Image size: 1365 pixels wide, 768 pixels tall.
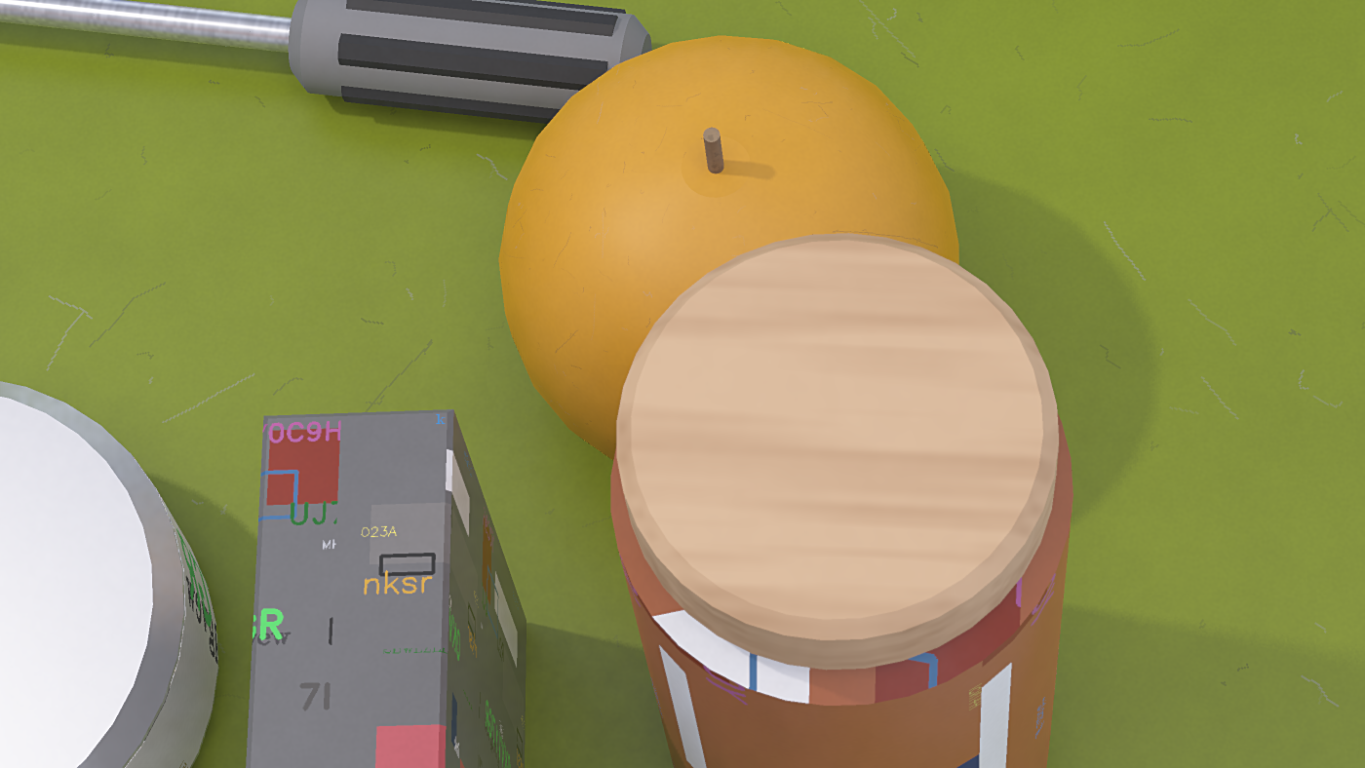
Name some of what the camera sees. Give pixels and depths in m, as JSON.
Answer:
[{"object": "screwdriver", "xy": [395, 46], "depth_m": 0.564}]

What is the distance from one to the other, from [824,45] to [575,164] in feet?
0.299

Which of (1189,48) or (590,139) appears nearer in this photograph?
(590,139)

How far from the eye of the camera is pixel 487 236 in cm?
57.0

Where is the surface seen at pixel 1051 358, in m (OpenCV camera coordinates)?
(0.062, -0.004, 0.553)

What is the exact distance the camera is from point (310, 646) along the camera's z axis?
446 millimetres

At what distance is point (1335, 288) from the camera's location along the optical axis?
554 mm

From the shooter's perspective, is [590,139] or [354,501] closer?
[354,501]

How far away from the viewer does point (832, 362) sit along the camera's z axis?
1.346ft

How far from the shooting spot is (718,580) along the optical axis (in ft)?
1.311

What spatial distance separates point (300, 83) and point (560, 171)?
3.39 inches

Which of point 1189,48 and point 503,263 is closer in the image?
point 503,263

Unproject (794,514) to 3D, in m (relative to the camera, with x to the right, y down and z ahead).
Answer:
(0.014, 0.016, 0.402)

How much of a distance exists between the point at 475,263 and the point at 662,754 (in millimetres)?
96

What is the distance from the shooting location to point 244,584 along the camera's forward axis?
0.547 meters

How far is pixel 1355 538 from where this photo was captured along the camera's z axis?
0.536 meters

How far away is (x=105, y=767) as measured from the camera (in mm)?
501

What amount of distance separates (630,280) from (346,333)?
0.086m
